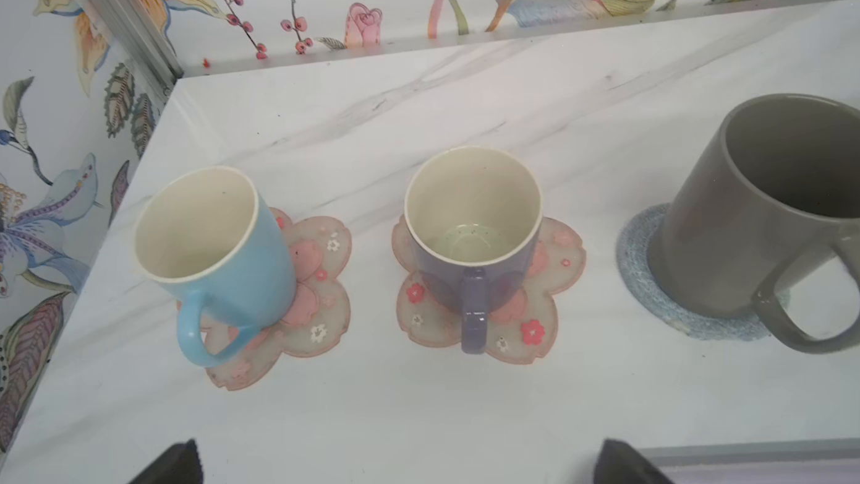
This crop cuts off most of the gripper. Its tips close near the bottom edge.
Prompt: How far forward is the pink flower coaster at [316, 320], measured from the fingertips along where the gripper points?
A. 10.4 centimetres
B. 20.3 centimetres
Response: B

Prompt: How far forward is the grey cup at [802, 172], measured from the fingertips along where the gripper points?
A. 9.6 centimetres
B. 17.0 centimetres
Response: B

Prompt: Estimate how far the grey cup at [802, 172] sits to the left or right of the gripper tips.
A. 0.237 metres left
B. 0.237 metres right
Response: B

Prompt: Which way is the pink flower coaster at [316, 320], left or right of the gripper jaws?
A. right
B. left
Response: B

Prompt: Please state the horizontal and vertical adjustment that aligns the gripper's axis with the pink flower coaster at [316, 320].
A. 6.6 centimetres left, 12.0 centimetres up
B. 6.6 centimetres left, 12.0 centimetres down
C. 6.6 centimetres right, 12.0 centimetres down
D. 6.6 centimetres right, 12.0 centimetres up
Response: B

